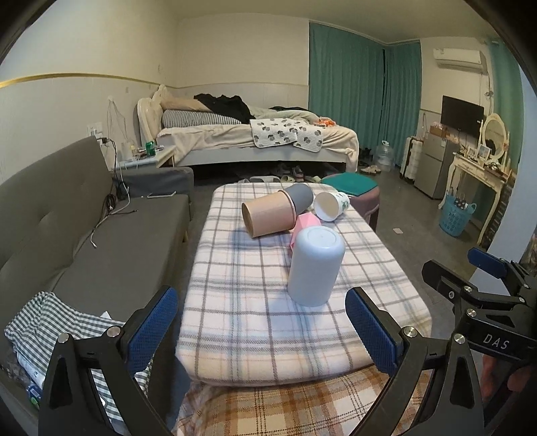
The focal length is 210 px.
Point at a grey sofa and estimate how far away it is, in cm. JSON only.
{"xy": [84, 235], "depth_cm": 70.8}
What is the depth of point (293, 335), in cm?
24.2
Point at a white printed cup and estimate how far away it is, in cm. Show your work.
Pixel: (330, 205)
Edges: (320, 192), (340, 215)
Apparent span = sqrt((340 - 320)^2 + (215 - 192)^2) = 30 px
True span ≈ 7.1 cm
Distance = focal length * true span / apparent span = 210 * 7.1 / 30 = 49.7 cm
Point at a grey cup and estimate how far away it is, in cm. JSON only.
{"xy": [300, 196], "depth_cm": 46.8}
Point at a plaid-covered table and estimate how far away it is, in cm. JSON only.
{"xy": [255, 315], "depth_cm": 27.0}
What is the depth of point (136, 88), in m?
1.329
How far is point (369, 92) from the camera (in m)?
2.825
